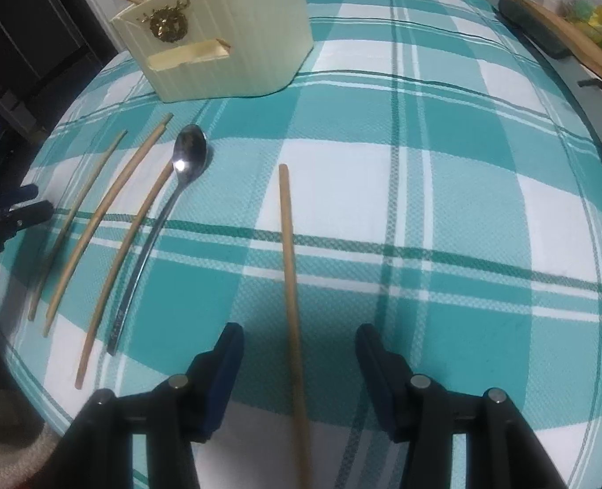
distance camera to the cream holder at (232, 39) ... 0.160 metres
the spoon at (189, 153) distance from viewpoint ... 0.178 metres
the point at (169, 220) camera range ... 0.176 metres
distance from camera to the lone chopstick at (289, 251) ... 0.153 metres
viewer distance to the point at (219, 223) ... 0.168 metres
